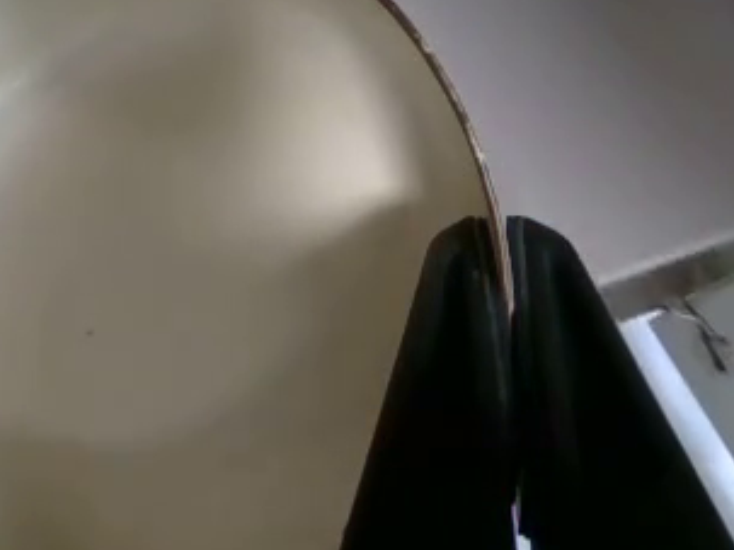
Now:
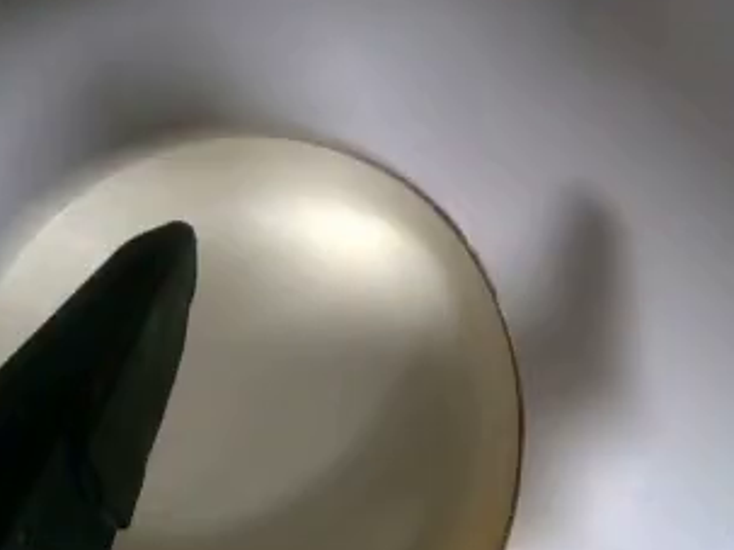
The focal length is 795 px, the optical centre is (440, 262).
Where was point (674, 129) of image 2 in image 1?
out of view
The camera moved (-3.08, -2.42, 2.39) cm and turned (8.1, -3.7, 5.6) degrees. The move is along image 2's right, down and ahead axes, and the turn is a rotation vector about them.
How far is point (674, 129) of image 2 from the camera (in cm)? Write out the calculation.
Match in image 1: out of view, so can't triangulate
Depth by eye ≈ 18.5 cm
